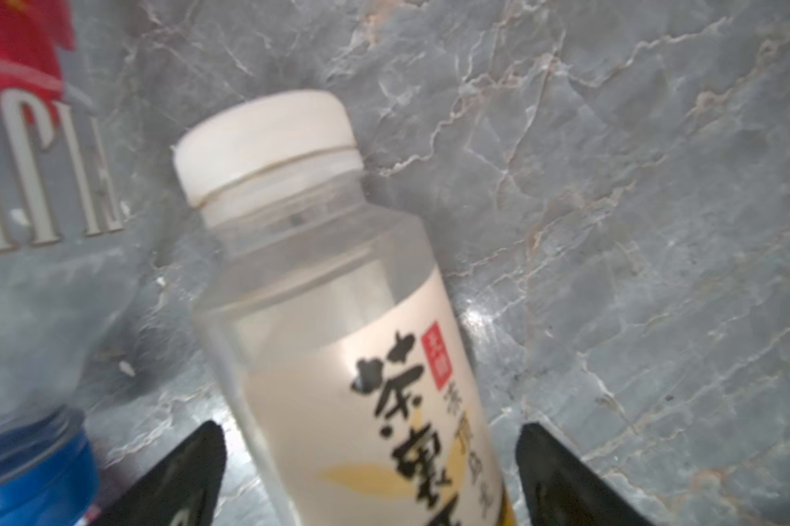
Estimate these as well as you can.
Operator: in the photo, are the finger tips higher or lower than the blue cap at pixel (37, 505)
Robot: higher
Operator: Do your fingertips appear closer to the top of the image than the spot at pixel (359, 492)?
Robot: yes
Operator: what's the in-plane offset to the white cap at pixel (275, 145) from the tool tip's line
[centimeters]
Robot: 1.7 centimetres left, 7.6 centimetres up
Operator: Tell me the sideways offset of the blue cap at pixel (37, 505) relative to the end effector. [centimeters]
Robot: 8.0 centimetres left
